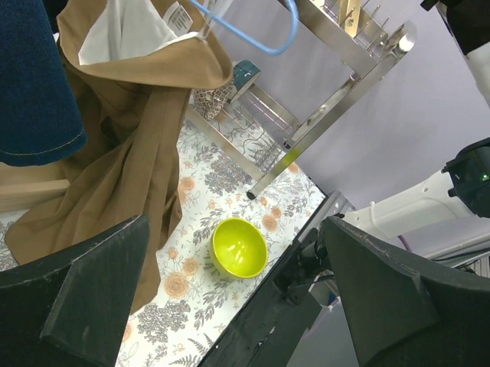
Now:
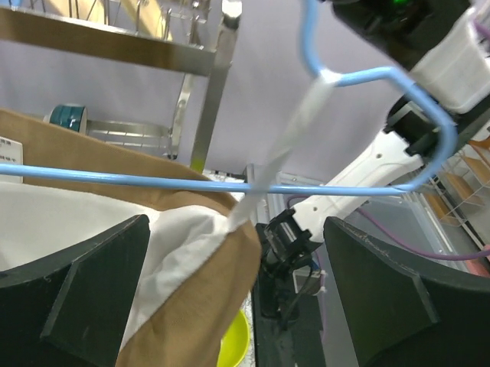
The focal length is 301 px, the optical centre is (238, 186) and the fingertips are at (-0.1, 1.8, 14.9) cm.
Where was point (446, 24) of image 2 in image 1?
out of view
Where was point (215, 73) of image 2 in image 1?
[365, 81]
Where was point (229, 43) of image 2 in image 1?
[389, 63]
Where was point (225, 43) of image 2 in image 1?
[386, 63]
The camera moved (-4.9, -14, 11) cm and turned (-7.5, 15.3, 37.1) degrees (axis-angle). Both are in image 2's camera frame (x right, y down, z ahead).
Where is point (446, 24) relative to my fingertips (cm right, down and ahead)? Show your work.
Same point in image 1: out of view, so can't triangulate
Depth by eye ≈ 19.4 cm
Right of the camera ≈ 13.6 cm
Down from the camera ≈ -10.6 cm
Offset = (right, down, depth) - fingertips = (13.6, -10.6, 19.4) - (-0.1, 1.8, 14.9) = (13.7, -12.4, 4.5) cm
Between the fingers? no
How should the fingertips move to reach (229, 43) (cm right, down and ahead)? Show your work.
Same point in image 1: (389, 63)
Lens distortion: small
Corrected for the turn = (389, 63) rotated by (7.5, -15.3, -37.1) degrees = (196, -19)
Disparity in y = -19 - 43 = -62 px
Pixels from centre = -19 - 186 = -205 px
Depth = (focal length * move down - pixels from centre * move ahead) / disparity = (301 * (-14) - (-205) * 11) / (-62) = (-4214 - (-2255)) / (-62) = -1959 / (-62) = 31.6 cm
Right of the camera = (x - centre x) * depth / focal length = (229 - 238) * 31.6 / 301 = -0.9 cm
Down from the camera = (y - centre y) * depth / focal length = (43 - 186) * 31.6 / 301 = -15.0 cm
Offset = (right, down, depth) - fingertips = (-0.9, -15.0, 31.6) - (-0.1, 1.8, 14.9) = (-0.8, -16.8, 16.7) cm
Between the fingers? no
